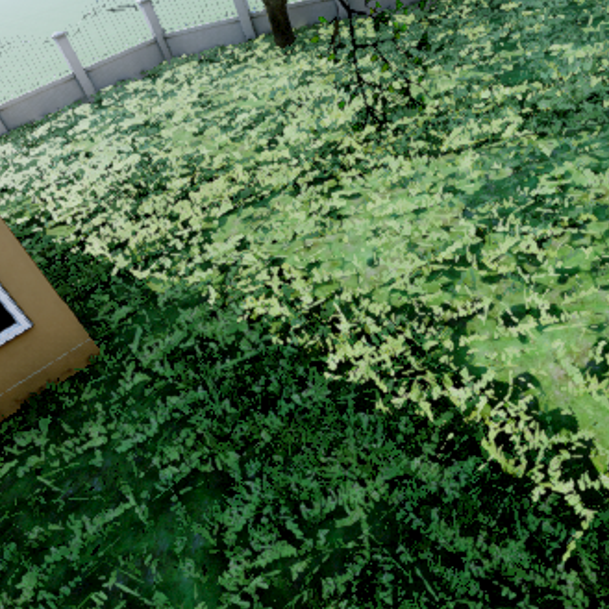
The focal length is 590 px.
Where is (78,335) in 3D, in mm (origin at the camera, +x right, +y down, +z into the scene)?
(-3527, 530, 9845)

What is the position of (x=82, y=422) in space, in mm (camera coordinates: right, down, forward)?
(-3162, 1737, 8881)

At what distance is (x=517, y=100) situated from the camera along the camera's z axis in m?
12.9

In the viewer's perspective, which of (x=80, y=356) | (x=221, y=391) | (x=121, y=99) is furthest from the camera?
(x=121, y=99)

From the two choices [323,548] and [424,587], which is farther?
[323,548]

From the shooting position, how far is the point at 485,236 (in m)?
9.60

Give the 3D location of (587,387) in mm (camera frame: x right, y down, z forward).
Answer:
(3425, 1007, 6766)

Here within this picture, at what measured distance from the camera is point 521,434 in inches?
245

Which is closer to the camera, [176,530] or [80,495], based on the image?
[176,530]

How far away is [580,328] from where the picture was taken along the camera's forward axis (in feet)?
24.5

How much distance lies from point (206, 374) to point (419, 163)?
6369 millimetres

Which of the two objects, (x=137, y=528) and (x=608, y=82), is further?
(x=608, y=82)

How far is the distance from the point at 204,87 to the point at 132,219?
29.6 feet

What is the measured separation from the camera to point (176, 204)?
44.5 ft

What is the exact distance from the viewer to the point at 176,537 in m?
6.67

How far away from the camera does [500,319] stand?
25.8ft

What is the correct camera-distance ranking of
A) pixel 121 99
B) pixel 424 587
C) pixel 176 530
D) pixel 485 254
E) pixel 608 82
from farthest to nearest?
1. pixel 121 99
2. pixel 608 82
3. pixel 485 254
4. pixel 176 530
5. pixel 424 587

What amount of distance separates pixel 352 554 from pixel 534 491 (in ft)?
6.51

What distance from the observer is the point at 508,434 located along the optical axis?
21.8 ft

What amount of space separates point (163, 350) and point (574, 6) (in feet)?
51.2

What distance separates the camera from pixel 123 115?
2141 cm

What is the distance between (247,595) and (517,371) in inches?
164

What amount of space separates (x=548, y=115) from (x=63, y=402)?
34.5ft
